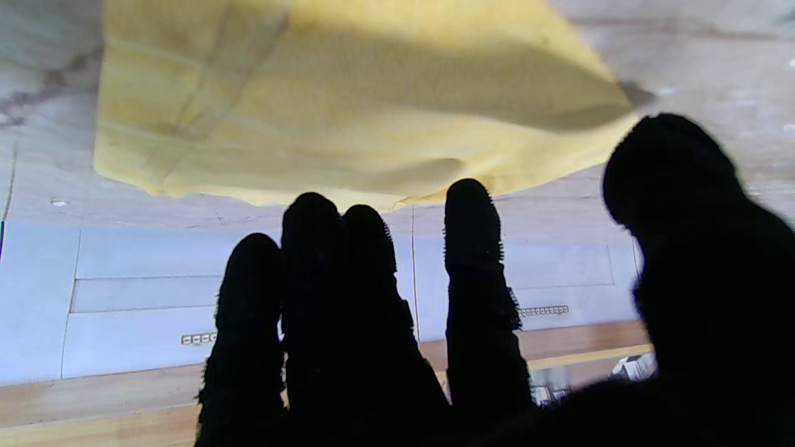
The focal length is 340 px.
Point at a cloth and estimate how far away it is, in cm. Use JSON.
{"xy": [348, 100], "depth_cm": 8.8}
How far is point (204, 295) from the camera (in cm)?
29.9
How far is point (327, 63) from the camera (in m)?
0.07
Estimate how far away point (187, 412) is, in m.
0.28
